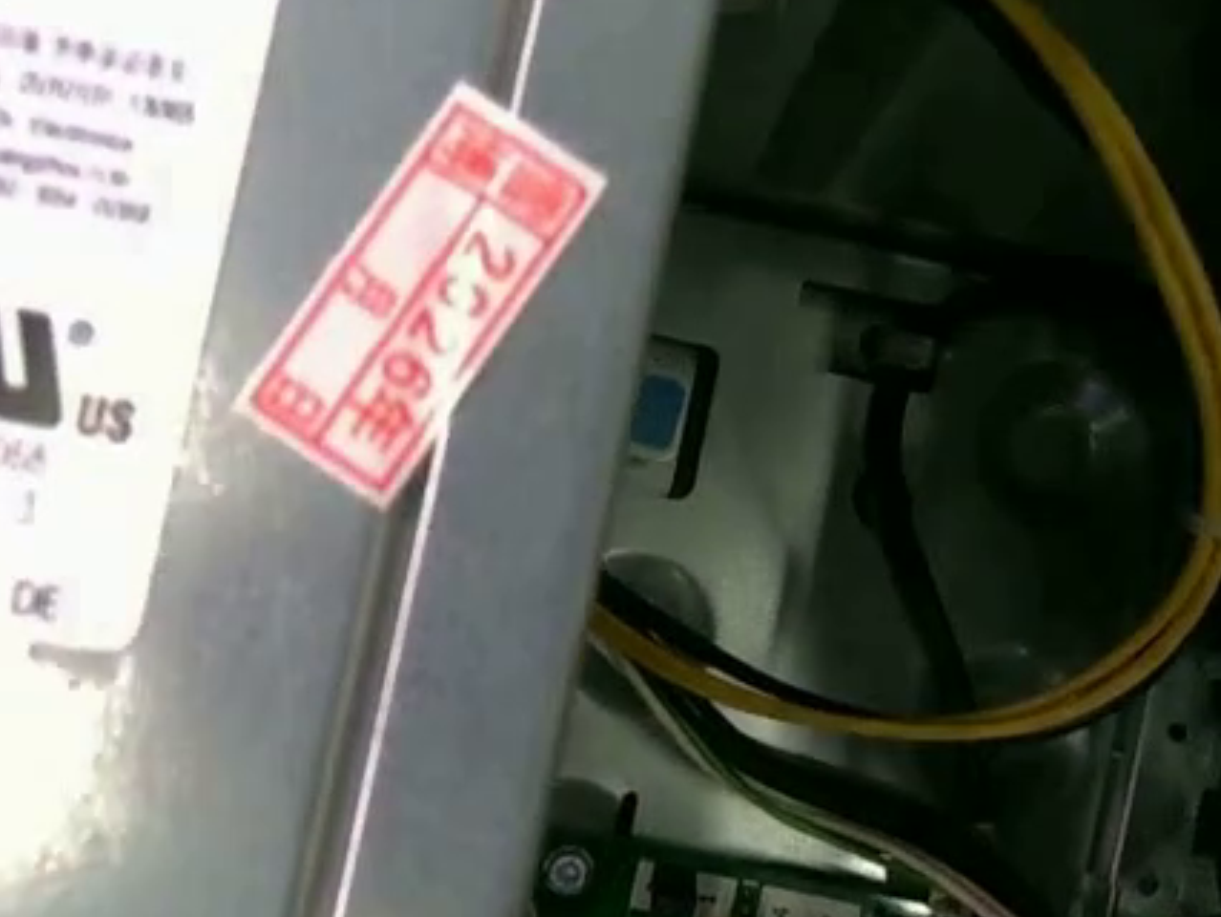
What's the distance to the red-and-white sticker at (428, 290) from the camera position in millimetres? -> around 42 mm
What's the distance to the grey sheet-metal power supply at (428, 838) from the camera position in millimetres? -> around 42 mm
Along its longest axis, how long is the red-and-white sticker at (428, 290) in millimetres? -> around 15 mm
